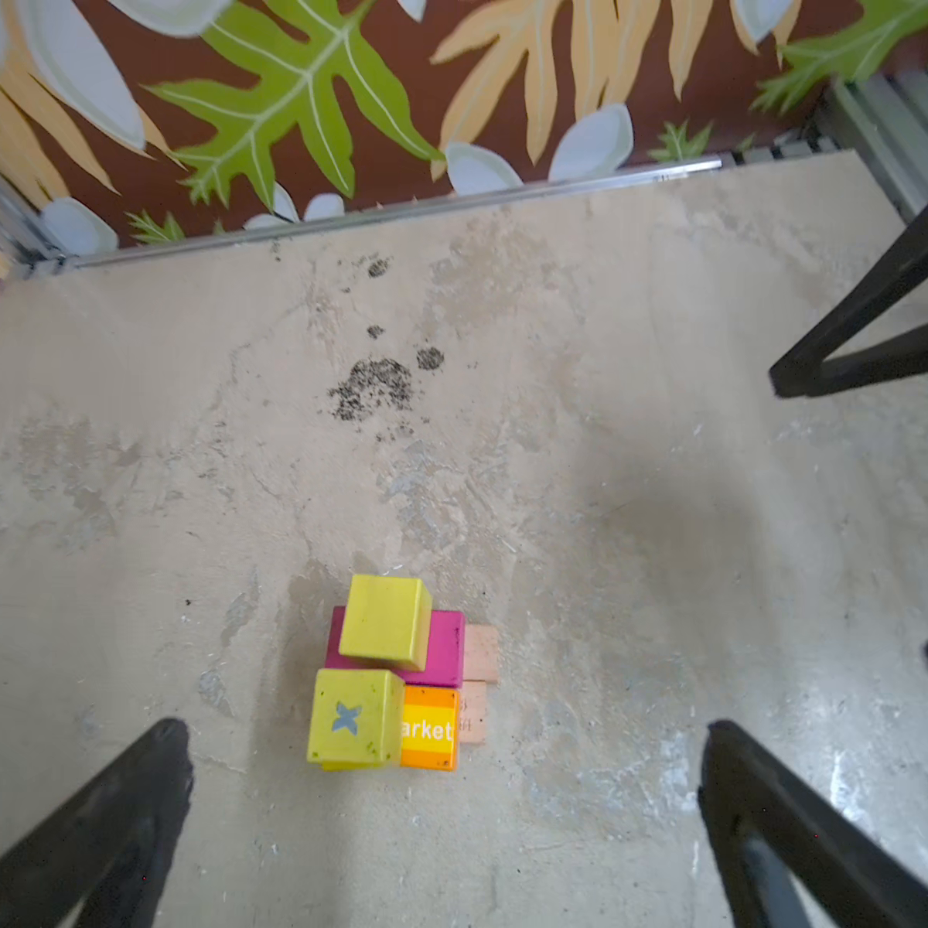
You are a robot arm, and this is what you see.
how far r the fingers from the yellow cube at pixel (x=388, y=610)
The separation between the fingertips and the yellow cube at pixel (x=388, y=610) measures 113 millimeters.
Compute the lateral displacement of the yellow block at pixel (x=429, y=713) from the center of the fingertips.
The sideways correction needed to align the end effector with the yellow block at pixel (x=429, y=713) is 4 millimeters left.
How far does the hand have to reach forward to get level with the yellow block at pixel (x=429, y=713)?
The remaining forward travel before the fingers are even with the yellow block at pixel (x=429, y=713) is 87 millimeters.
